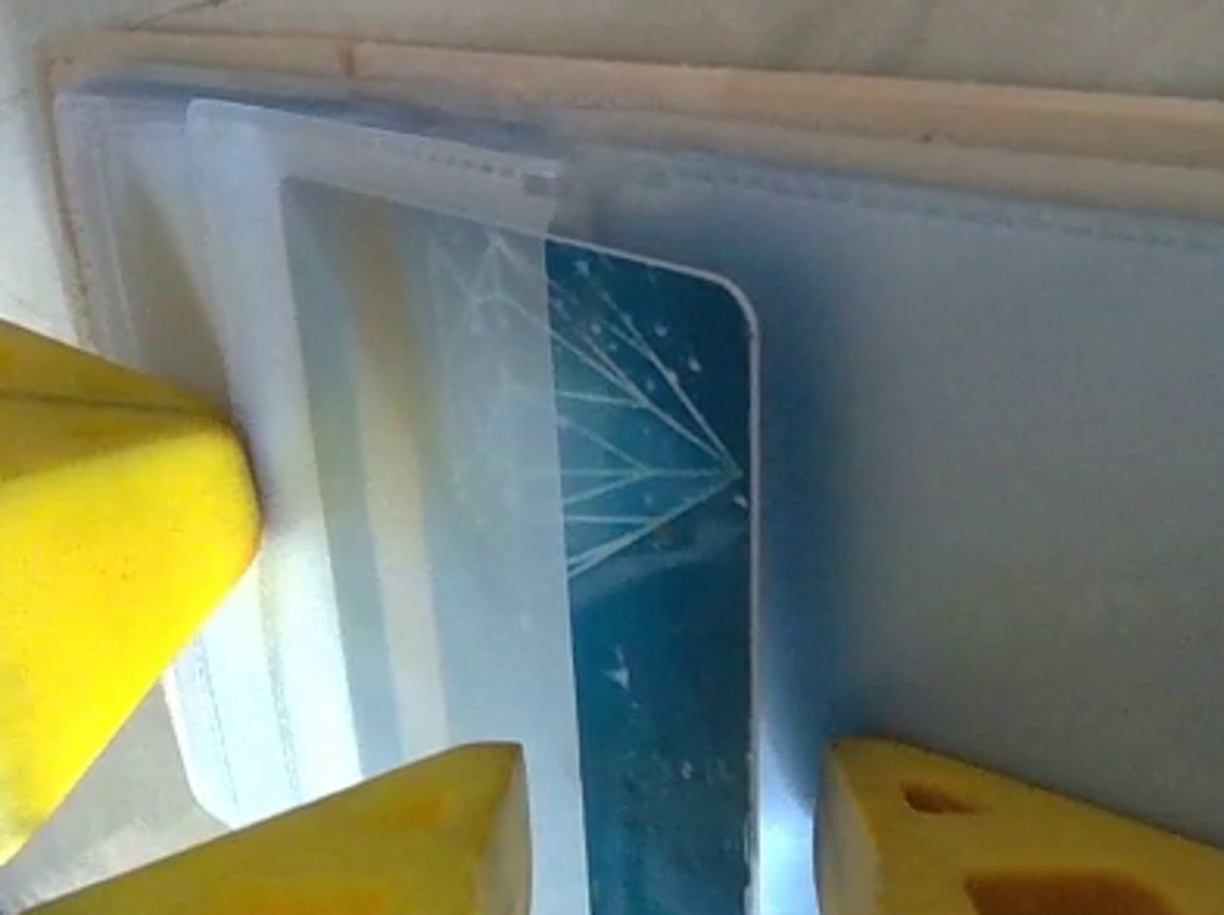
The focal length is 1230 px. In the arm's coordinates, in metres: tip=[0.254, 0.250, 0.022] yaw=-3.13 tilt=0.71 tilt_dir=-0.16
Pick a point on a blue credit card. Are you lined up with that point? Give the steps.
Blue credit card: at (668, 630)
Going straight down, the gripper lands at: (716, 774)
Error right in the image ≈ -0.005 m
Error up in the image ≈ 0.011 m
Image right, in the arm's axes = (cos(yaw), sin(yaw)) = (cos(-3.13), sin(-3.13)) = (-1.000, -0.012)
Image up, in the arm's axes = (-sin(yaw), cos(yaw)) = (0.012, -1.000)
Move = error right × image right + error up × image up = -0.005 × (-1.000, -0.012) + 0.011 × (0.012, -1.000) = (0.005, -0.011) m
Target = tip + move = (0.254, 0.250) + (0.005, -0.011) = (0.259, 0.239) m
Length of the move = √(0.005² + (-0.011)²) = 0.012 m
Lined up (within 0.02 m)? 0.012 < 0.02, so yes
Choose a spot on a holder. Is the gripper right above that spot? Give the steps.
Holder: at (1104, 502)
Going straight down, the gripper lands at: (716, 774)
Error right in the image ≈ 0.025 m
Error up in the image ≈ 0.030 m
Image right, in the arm's axes = (cos(yaw), sin(yaw)) = (cos(-3.13), sin(-3.13)) = (-1.000, -0.012)
Image up, in the arm's axes = (-sin(yaw), cos(yaw)) = (0.012, -1.000)
Move = error right × image right + error up × image up = 0.025 × (-1.000, -0.012) + 0.030 × (0.012, -1.000) = (-0.025, -0.030) m
Target = tip + move = (0.254, 0.250) + (-0.025, -0.030) = (0.229, 0.220) m
Length of the move = √((-0.025)² + (-0.030)²) = 0.039 m
Lined up (within 0.02 m)? 0.039 ≥ 0.02, so no
